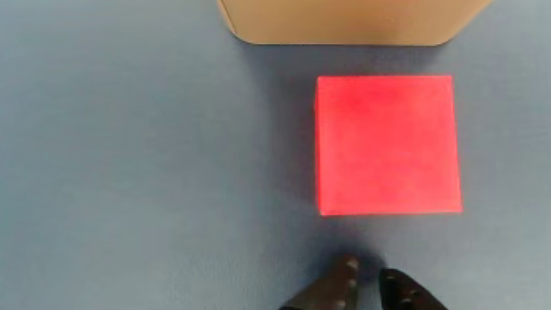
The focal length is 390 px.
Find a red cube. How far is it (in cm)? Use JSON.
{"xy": [387, 154], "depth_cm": 10.0}
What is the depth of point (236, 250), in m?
0.13
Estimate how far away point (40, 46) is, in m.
0.13
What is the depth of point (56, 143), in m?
0.13
